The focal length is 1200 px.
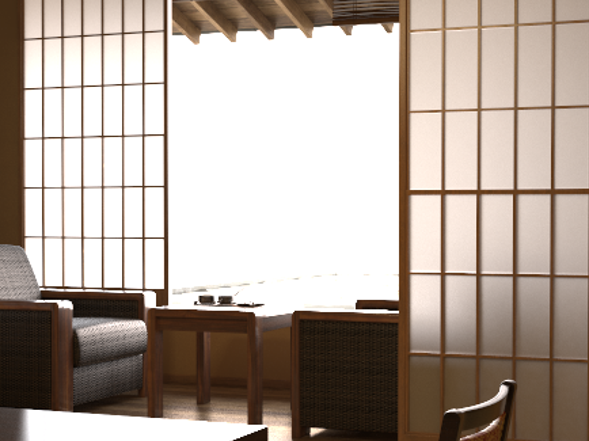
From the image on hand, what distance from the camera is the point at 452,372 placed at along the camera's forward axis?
6.81m

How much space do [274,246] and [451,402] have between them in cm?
646

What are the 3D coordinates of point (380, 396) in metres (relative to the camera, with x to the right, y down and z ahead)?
(0.35, 0.71, 4.78)

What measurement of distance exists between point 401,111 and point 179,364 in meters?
2.75

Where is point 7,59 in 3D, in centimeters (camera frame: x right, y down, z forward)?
(-167, -94, 712)

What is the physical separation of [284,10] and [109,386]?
3096 millimetres

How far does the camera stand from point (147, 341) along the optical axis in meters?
5.44

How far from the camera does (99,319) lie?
5.85 metres

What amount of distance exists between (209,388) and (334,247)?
7001 mm

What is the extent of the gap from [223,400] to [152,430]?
2.86m

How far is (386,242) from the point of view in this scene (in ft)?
41.4

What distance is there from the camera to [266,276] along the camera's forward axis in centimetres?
1099

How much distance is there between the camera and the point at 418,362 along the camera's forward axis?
6.85 meters

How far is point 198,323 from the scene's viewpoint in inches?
211

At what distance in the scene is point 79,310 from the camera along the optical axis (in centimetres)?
623

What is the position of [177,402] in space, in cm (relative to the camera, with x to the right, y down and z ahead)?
(-57, 89, 591)

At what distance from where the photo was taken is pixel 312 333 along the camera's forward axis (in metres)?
4.90

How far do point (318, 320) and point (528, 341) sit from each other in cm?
266
